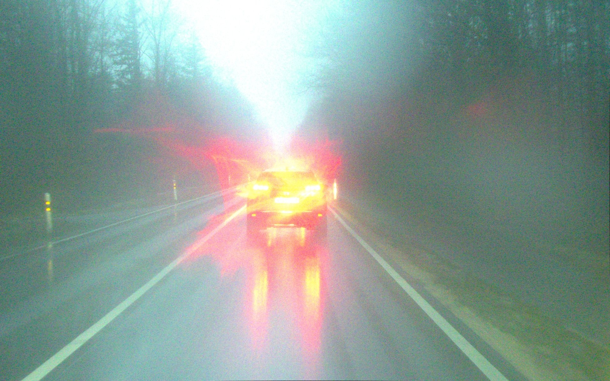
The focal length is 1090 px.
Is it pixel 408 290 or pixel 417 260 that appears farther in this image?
pixel 417 260

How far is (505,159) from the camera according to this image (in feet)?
149

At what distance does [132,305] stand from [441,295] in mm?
3949

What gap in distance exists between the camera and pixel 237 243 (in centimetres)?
2240

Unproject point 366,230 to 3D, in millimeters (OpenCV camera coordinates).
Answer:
(1321, 902, 22599)

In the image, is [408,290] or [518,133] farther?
[518,133]

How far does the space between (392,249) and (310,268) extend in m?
2.48

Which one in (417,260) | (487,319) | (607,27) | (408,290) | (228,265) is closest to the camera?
(487,319)

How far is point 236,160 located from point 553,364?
1432 centimetres

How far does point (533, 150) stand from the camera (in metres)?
38.2

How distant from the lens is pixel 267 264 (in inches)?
880

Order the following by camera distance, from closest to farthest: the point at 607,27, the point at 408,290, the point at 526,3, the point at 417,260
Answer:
the point at 408,290, the point at 417,260, the point at 607,27, the point at 526,3

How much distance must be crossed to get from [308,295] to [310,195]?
2.06m

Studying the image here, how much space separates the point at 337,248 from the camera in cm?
2243

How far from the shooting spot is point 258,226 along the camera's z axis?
2243cm

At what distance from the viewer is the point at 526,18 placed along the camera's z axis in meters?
37.8

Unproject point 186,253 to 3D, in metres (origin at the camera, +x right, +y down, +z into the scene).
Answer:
(-1.93, 1.10, 18.06)

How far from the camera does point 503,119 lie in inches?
1576

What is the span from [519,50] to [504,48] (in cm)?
225

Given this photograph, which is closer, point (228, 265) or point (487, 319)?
point (487, 319)

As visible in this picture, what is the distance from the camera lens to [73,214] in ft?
90.4

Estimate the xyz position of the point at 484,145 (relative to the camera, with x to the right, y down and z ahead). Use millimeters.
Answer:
(8362, -1884, 50069)

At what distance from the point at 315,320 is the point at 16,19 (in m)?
18.4
